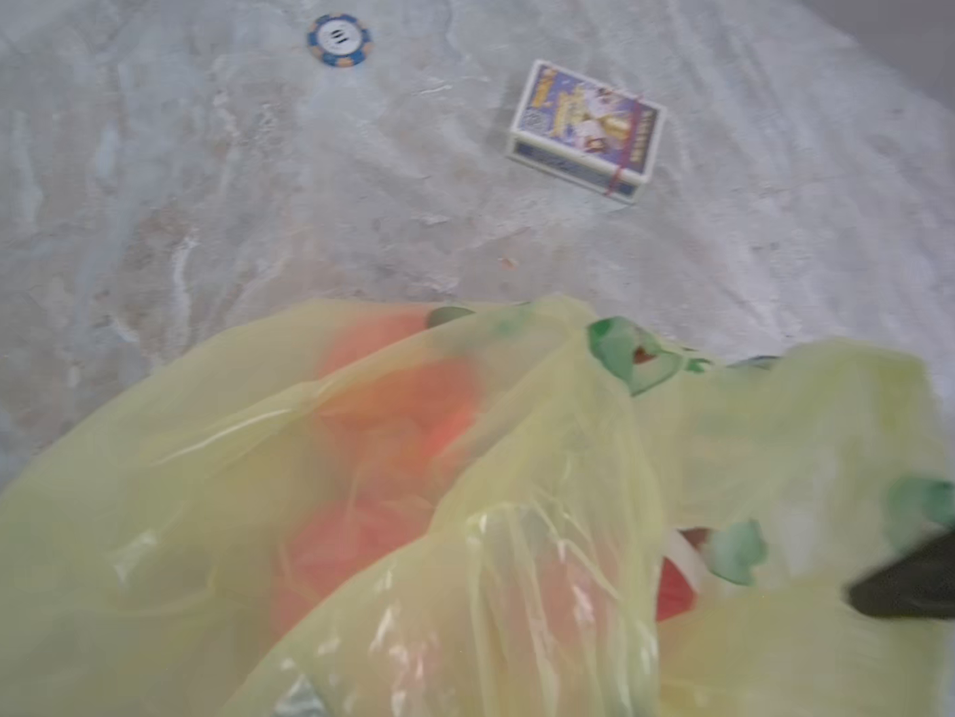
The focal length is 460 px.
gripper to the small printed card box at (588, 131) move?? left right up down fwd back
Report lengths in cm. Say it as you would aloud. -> right by seven centimetres, up by eleven centimetres, forward by twenty-seven centimetres
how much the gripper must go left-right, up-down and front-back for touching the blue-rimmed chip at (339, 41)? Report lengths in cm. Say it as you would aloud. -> left by eight centimetres, up by sixteen centimetres, forward by thirty centimetres
